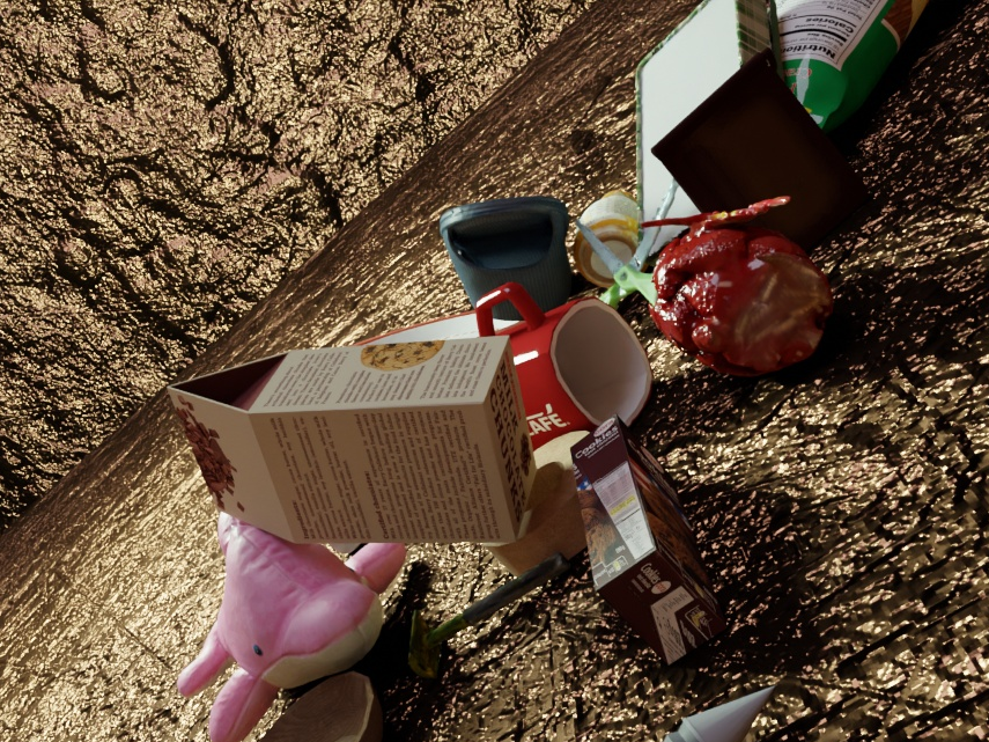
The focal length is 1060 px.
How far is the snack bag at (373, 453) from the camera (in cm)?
62.9
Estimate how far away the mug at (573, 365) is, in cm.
69.5
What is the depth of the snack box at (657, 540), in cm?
51.7
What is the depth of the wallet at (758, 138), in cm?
66.5
